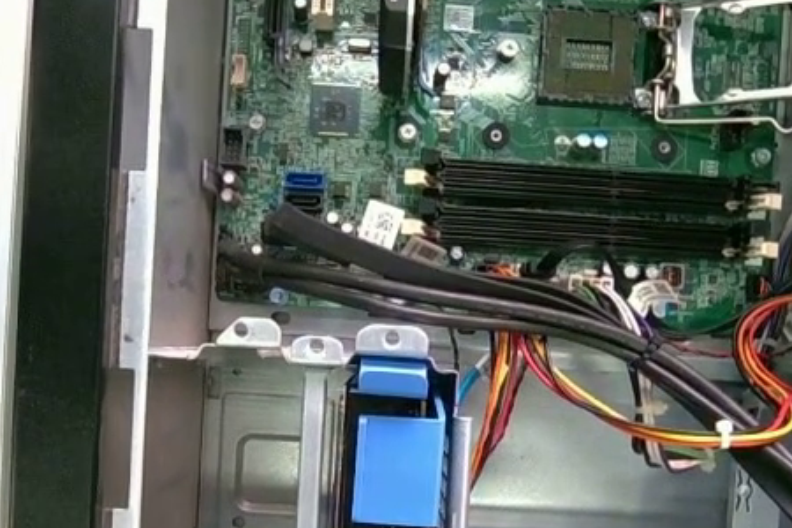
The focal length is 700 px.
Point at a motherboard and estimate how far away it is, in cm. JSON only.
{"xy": [444, 94], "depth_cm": 30.4}
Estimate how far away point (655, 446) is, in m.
0.266
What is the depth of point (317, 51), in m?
0.303
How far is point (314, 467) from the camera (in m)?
0.171
